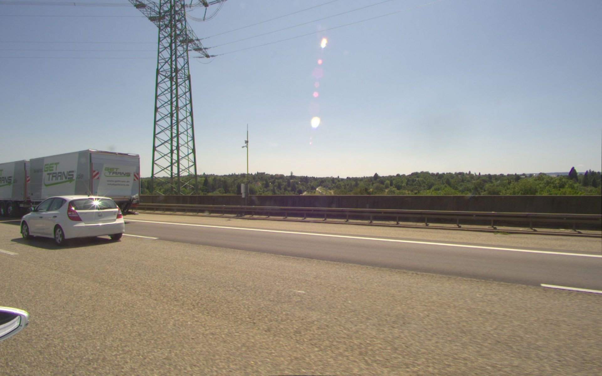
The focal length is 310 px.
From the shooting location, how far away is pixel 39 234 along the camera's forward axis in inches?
395

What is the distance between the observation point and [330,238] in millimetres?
10946

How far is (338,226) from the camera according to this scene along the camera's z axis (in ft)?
49.7

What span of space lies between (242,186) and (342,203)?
726 centimetres

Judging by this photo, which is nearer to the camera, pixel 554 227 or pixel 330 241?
pixel 330 241

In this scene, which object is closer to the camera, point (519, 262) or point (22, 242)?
point (519, 262)

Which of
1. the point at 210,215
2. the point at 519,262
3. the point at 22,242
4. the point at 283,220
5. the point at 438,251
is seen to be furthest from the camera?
the point at 210,215

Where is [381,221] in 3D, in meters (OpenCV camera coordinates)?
(4.15, 1.39, 15.89)

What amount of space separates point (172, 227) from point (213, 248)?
6352 millimetres

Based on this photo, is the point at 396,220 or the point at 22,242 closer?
the point at 22,242

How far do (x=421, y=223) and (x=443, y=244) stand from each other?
552cm

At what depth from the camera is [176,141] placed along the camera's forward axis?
66993 millimetres

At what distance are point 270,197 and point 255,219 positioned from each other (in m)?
2.20

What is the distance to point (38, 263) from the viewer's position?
22.5ft

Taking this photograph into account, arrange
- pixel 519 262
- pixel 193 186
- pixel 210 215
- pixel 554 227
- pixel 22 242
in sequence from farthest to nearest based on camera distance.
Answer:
pixel 193 186
pixel 210 215
pixel 554 227
pixel 22 242
pixel 519 262

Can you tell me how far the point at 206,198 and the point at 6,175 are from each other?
1354 centimetres

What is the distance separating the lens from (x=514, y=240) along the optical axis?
10422mm

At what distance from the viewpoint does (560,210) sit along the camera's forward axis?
1254 centimetres

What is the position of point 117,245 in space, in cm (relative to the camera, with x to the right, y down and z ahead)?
(-546, 149, 916)

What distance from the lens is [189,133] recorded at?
211 feet

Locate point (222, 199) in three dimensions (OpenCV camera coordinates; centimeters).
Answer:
(-582, 42, 2272)

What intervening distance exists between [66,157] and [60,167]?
0.83m

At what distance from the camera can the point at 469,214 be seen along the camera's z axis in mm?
13207
